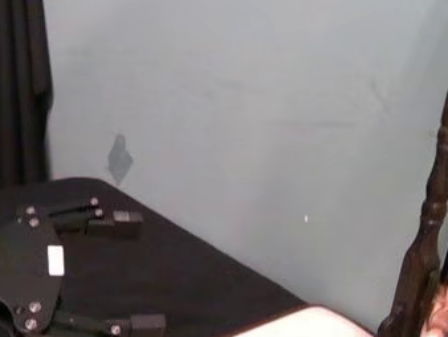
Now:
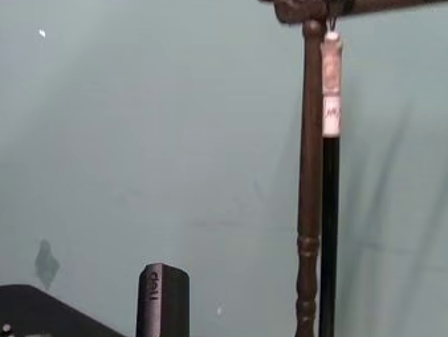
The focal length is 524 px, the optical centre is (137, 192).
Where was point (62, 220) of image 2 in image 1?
[141, 113]
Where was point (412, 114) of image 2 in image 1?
out of view
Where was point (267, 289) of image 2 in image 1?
[366, 198]
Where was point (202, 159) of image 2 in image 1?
[310, 50]
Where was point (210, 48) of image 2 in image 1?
out of view
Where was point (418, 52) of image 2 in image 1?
out of view
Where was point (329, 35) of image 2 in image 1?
out of view
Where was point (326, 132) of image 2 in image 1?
out of view
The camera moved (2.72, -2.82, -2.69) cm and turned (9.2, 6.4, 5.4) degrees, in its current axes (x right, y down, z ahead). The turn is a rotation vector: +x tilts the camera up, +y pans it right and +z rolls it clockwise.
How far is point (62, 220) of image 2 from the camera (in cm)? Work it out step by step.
Same point in image 1: (141, 113)
Lens distortion: small
Corrected for the turn = (141, 113) rotated by (-9.2, -6.4, -5.4) degrees = (79, 200)
Shift in y = 200 - 220 = -20 px
Pixels from centre = 200 - 192 = 8 px
Depth = (focal length * move down - pixels from centre * move ahead) / shift = (524 * (-2.82) - 8 * (-2.69)) / (-20) = (-1477.68 - (-21.52)) / (-20) = -1456.16 / (-20) = 72.8 cm
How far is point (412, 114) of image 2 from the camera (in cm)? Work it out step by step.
Same point in image 1: out of view, so can't triangulate
Depth by eye ≈ 35.2 cm
